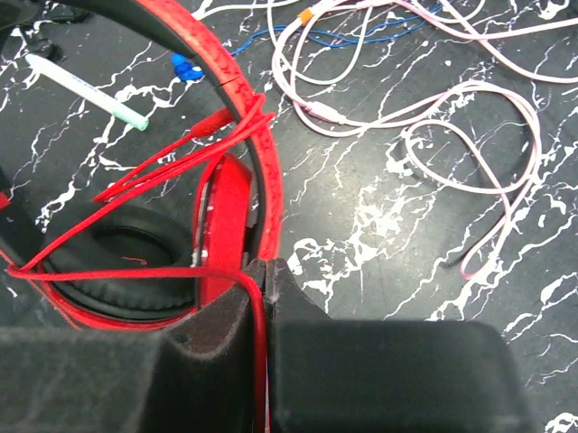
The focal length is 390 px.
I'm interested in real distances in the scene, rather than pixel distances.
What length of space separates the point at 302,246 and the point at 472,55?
0.230m

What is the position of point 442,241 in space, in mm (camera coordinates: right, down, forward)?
(140, 23, 357)

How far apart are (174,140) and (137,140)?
3.5cm

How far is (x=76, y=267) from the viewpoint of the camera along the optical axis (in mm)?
199

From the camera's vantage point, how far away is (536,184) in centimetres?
35.4

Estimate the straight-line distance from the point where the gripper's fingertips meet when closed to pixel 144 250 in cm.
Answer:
11.1

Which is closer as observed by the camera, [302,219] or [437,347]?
[437,347]

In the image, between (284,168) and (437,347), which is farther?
(284,168)

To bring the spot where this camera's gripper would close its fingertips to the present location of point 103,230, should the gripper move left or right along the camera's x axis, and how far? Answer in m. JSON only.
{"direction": "left", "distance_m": 0.098}

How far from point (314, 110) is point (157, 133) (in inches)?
5.70

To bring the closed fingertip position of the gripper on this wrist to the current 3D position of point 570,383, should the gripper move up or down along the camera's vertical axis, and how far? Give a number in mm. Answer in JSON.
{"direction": "down", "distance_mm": 136}

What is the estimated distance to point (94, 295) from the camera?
0.626ft

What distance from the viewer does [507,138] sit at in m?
0.353

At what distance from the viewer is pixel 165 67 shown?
14.02 inches

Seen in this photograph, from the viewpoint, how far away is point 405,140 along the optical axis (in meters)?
0.344

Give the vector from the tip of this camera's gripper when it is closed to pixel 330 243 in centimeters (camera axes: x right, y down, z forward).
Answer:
(4.7, 0.5, 21.0)

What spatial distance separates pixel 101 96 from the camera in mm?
354

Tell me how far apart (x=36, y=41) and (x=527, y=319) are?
517mm

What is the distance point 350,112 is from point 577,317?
0.921 ft

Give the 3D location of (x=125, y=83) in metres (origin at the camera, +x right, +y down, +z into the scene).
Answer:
(-0.150, -0.122, 0.357)

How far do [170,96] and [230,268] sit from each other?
0.778ft

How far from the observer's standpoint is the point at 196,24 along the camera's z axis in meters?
0.156

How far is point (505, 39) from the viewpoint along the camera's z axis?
13.77 inches

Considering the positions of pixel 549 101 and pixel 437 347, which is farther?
pixel 549 101

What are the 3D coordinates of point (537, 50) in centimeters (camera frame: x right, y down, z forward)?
(22.2, -14.8, 34.9)
